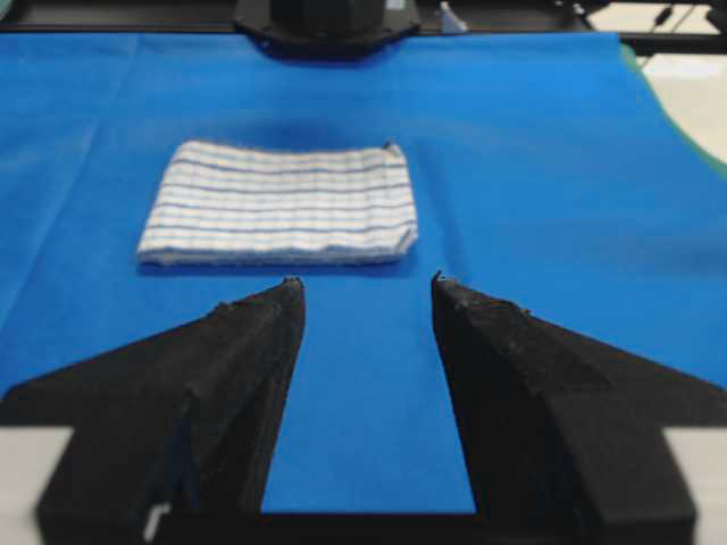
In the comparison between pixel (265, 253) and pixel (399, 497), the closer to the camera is pixel (399, 497).
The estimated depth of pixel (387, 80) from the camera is 71.8 cm.
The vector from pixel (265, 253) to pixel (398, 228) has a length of 9.4 cm.
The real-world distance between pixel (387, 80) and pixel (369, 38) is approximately 7.2 cm.
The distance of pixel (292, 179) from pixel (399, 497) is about 28.3 cm.
